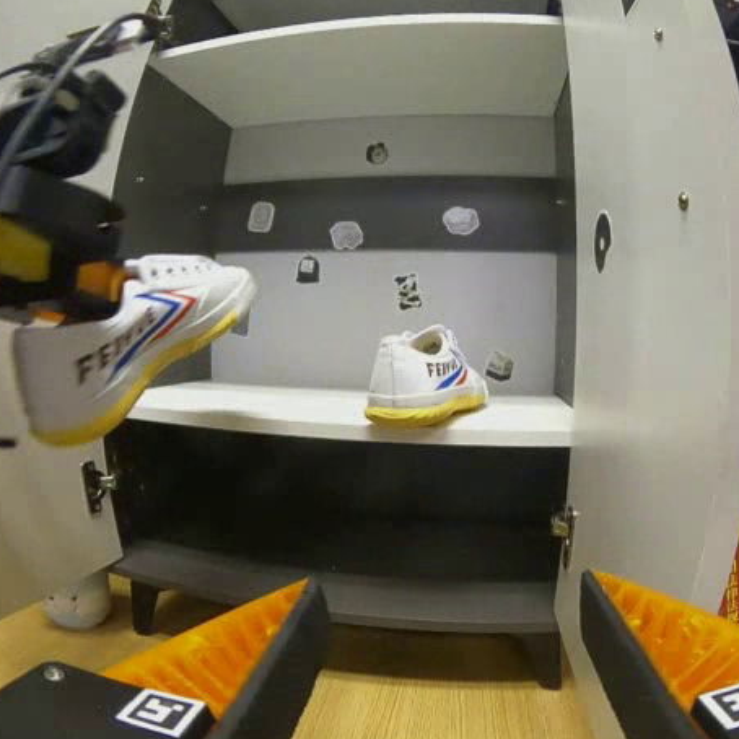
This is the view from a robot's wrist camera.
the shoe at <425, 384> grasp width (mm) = 85
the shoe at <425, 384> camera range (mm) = 402
